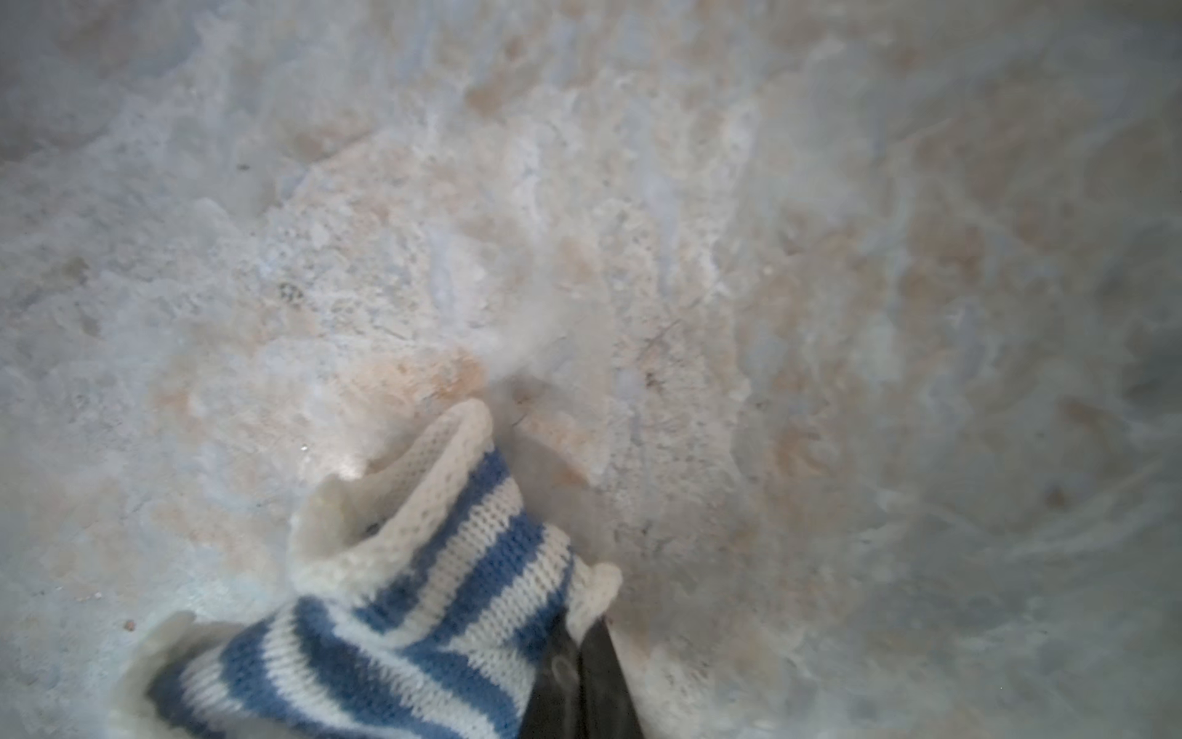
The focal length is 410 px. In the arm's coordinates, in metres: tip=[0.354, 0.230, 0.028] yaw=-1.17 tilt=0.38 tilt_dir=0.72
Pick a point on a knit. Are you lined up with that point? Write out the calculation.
Knit: pixel (437, 586)
Spot straight below the gripper: (570, 606)
Gap right in the picture: about -0.024 m
Gap up in the picture: about 0.016 m
Picture right, in the arm's axes = (cos(yaw), sin(yaw)) = (cos(-1.17), sin(-1.17)) = (0.390, -0.921)
Picture up, in the arm's axes = (-sin(yaw), cos(yaw)) = (0.921, 0.390)
Move = gap right * picture right + gap up * picture up = -0.024 * (0.390, -0.921) + 0.016 * (0.921, 0.390) = (0.005, 0.028) m
Target = tip + move = (0.354, 0.230) + (0.005, 0.028) = (0.359, 0.258) m
Length of the move = sqrt(0.005^2 + 0.028^2) = 0.028 m
Lined up (within 0.02 m)? 0.028 >= 0.02, so no
